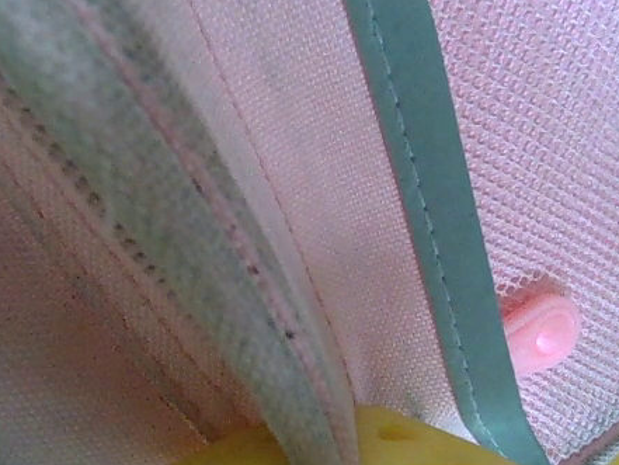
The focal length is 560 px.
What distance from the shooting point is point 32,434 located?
0.251ft

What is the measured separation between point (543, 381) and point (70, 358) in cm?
8.8

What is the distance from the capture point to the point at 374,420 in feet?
0.279

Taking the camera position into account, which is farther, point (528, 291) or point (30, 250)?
point (528, 291)

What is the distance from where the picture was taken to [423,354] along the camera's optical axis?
0.327 feet

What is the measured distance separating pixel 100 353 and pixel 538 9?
0.084 m

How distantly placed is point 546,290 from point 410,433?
44 millimetres

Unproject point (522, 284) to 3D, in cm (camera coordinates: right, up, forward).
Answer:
(4.0, -1.0, 10.3)

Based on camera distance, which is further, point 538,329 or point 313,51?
point 538,329

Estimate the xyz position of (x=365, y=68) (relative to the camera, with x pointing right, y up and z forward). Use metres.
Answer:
(0.008, 0.024, 0.081)

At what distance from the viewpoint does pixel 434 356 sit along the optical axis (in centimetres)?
10.1

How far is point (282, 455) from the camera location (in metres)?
0.073

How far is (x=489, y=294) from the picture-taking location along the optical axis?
3.88 inches

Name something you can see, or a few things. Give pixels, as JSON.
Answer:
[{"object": "grey strip", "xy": [420, 177]}, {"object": "bag", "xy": [146, 177]}]

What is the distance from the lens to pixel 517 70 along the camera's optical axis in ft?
0.293

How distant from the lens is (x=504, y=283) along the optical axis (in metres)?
0.102
